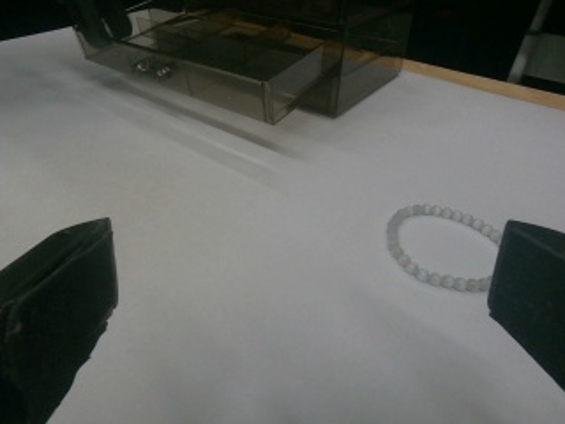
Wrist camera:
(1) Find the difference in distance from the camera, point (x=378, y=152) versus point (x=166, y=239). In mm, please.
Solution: Approximately 75 mm
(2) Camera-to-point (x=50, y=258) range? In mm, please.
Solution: Approximately 65 mm
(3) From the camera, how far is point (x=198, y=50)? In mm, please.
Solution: Approximately 373 mm
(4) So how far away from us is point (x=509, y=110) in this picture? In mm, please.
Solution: Approximately 344 mm
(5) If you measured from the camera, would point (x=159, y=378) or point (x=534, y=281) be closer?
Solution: Point (x=534, y=281)
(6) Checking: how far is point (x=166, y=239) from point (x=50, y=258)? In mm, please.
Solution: Approximately 145 mm
